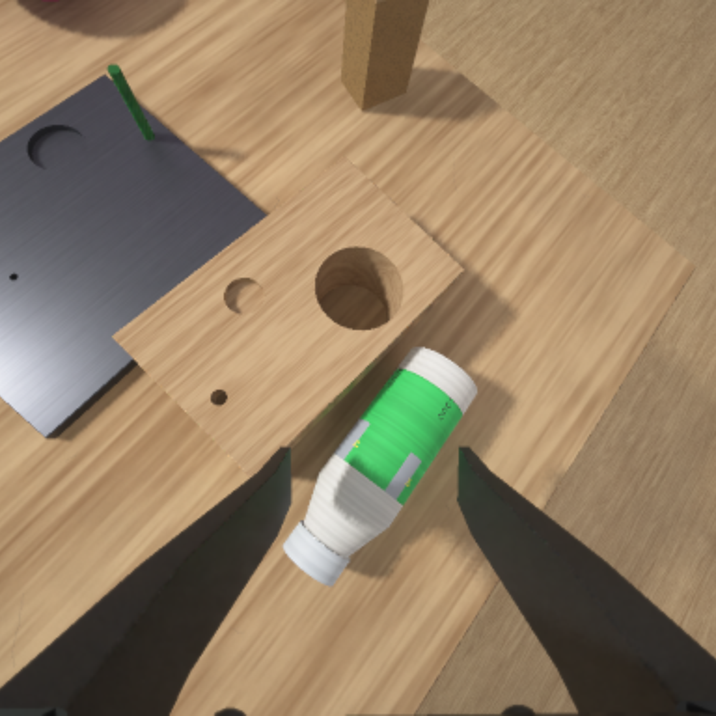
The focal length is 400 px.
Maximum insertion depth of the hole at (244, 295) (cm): 0.5 centimetres
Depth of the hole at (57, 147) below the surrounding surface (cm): 0.4 centimetres
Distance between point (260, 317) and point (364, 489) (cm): 9.1 centimetres
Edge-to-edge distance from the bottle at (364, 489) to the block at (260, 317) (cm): 0.9 centimetres
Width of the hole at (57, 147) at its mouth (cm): 3.1 centimetres
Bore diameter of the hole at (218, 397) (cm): 0.7 centimetres
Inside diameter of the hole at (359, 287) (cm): 4.4 centimetres
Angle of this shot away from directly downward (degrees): 14°
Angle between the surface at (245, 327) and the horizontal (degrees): 0°
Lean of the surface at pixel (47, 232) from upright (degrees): 90°
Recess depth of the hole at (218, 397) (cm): 1.1 centimetres
